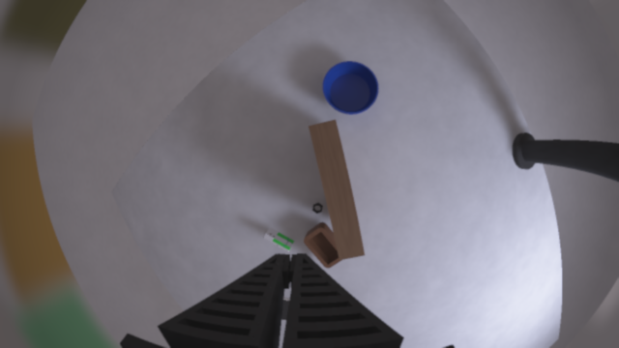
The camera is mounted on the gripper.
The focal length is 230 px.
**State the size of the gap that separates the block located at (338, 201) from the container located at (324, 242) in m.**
0.023

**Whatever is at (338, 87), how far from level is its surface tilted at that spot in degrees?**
0

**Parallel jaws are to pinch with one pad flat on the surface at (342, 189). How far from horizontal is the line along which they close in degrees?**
90

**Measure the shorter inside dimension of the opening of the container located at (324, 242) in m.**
0.035

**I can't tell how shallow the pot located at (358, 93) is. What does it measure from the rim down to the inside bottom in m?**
0.040

